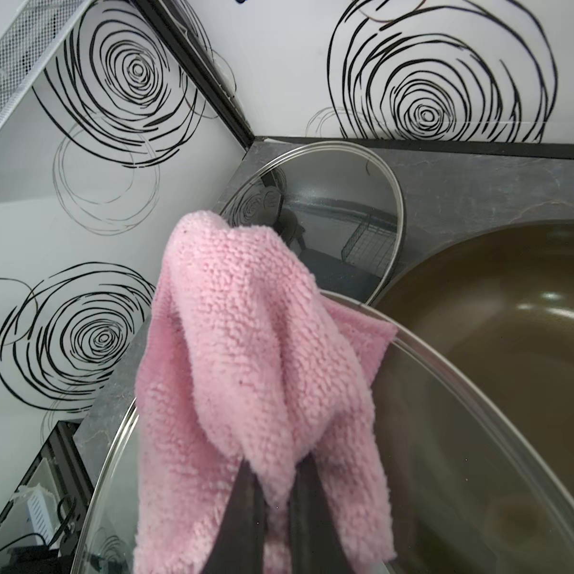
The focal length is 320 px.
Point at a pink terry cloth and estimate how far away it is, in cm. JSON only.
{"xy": [261, 361], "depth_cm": 8.2}
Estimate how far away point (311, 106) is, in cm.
60.6
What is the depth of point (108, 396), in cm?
63.6
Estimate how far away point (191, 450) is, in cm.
9.3
